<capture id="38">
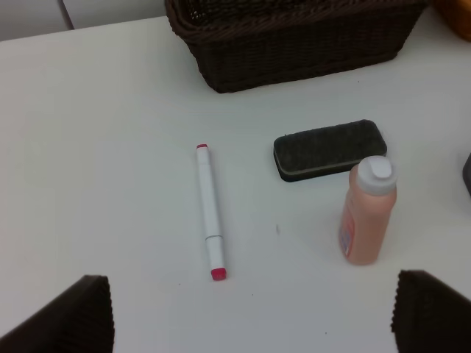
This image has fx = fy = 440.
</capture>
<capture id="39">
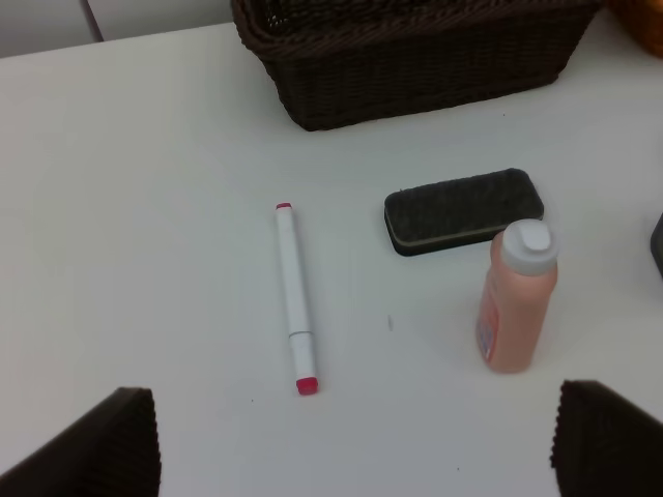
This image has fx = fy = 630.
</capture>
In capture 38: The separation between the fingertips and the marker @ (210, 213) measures 294 mm.
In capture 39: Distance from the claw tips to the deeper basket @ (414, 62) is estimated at 412 mm.
